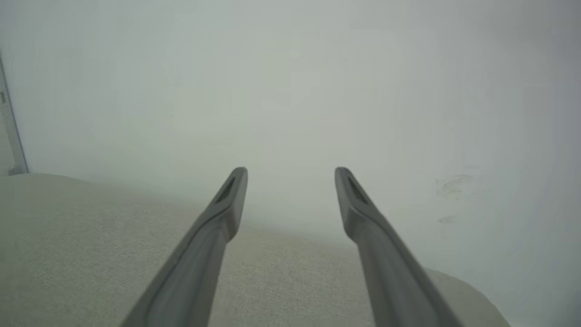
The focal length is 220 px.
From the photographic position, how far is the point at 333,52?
500mm

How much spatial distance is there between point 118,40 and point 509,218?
1123mm

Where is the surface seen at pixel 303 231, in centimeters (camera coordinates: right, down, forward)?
(4.3, 20.4, 63.8)

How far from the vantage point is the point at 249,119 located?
58.2 centimetres

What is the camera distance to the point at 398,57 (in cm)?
47.8

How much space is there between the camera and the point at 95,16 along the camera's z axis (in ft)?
1.96

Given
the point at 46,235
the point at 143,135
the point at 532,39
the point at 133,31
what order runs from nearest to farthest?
the point at 46,235
the point at 532,39
the point at 133,31
the point at 143,135

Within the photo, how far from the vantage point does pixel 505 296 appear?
56.4cm

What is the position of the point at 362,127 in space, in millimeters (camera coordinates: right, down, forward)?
(177, -79, 530)

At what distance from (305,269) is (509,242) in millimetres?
554

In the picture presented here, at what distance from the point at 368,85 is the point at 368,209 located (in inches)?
19.29

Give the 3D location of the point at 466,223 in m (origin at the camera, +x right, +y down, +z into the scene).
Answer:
(0.444, 0.156, 0.538)

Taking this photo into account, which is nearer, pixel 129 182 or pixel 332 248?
pixel 332 248

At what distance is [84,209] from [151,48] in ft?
1.42

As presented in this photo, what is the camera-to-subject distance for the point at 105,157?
722 mm

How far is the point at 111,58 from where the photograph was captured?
2.031 ft

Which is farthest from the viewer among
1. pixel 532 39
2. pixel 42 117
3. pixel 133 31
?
pixel 42 117

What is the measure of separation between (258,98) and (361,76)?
25.3 cm

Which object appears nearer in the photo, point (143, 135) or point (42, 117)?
point (143, 135)

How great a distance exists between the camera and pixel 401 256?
0.206 feet

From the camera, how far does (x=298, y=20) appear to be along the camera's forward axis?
1.632 ft

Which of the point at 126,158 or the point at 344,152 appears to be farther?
the point at 126,158

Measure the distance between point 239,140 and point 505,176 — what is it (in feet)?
2.14
